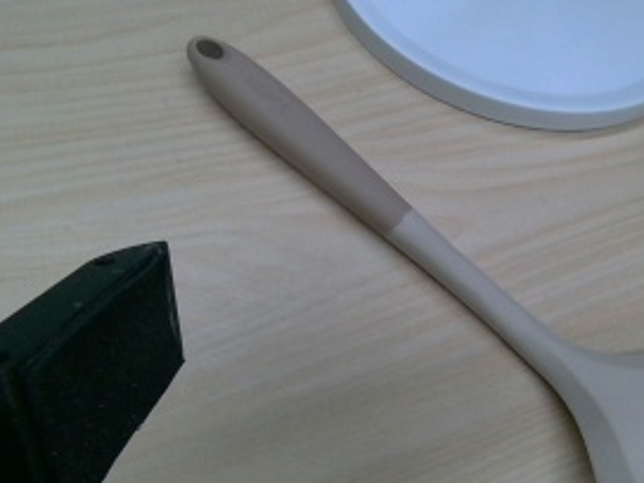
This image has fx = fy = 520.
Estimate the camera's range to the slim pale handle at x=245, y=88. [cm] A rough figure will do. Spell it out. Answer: twenty centimetres
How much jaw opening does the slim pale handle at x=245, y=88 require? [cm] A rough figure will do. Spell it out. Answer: two centimetres
